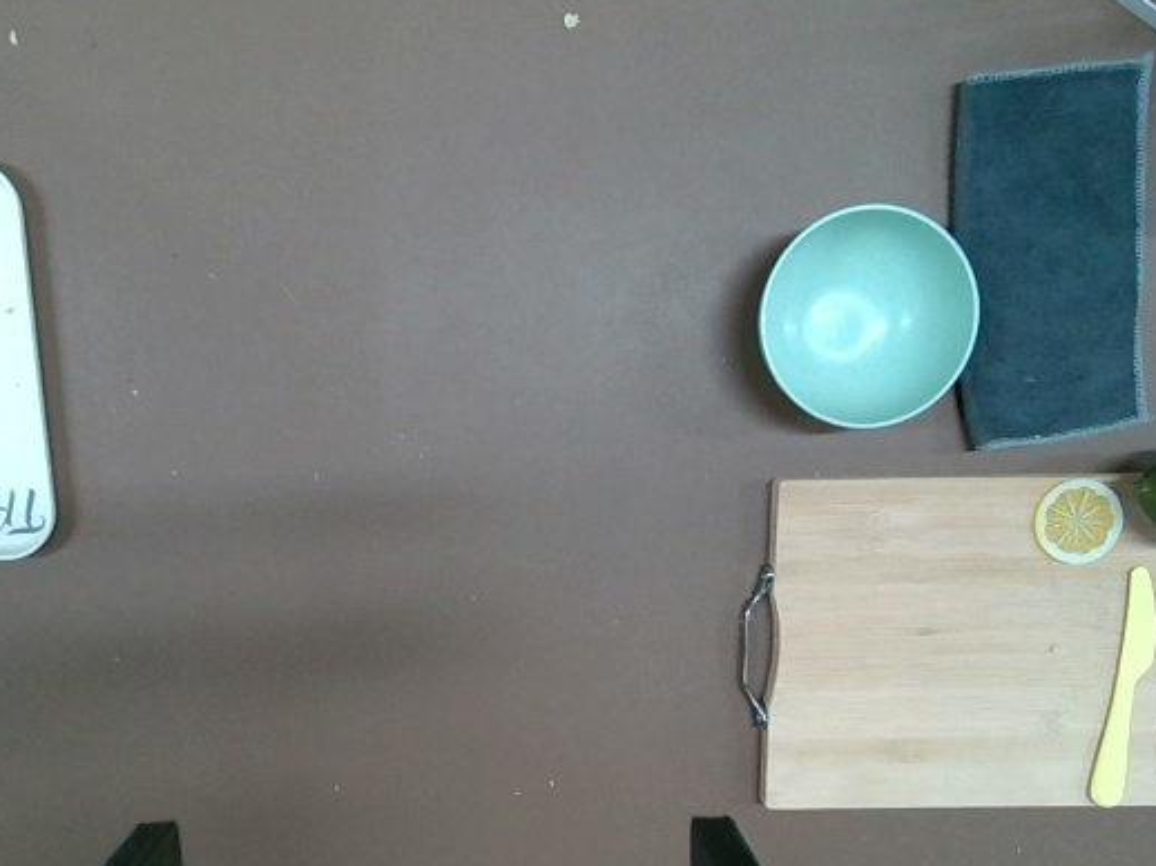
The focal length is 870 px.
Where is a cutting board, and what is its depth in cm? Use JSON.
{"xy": [945, 672], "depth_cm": 59.8}
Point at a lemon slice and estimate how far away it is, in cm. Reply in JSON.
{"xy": [1079, 521], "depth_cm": 57.8}
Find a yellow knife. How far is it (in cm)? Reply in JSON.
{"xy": [1139, 637], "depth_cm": 59.2}
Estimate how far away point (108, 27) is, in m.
0.552
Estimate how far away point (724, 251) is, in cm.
56.7
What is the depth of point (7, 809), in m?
0.634
